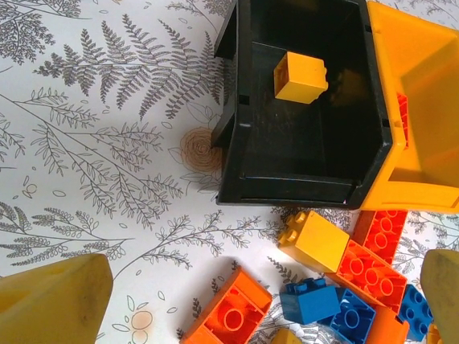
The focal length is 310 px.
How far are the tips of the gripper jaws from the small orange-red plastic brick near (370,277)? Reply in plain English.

The straight-line distance between the gripper tips and the small orange-red plastic brick near (370,277) is 19.9 centimetres.

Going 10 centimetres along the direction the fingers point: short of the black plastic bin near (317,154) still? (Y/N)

Y.

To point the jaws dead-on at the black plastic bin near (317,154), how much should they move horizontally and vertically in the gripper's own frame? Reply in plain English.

The in-plane displacement from the gripper axis to the black plastic bin near (317,154) amounts to 5.1 centimetres to the right and 6.0 centimetres down.

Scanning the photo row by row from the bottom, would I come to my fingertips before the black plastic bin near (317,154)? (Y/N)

Y.

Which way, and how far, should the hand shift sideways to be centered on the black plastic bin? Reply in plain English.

Centering the tool tip on the black plastic bin calls for a sideways translation of 5.1 centimetres to the right.

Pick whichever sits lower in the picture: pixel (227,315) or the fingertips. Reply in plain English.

In the picture, pixel (227,315) appears lower than the fingertips.

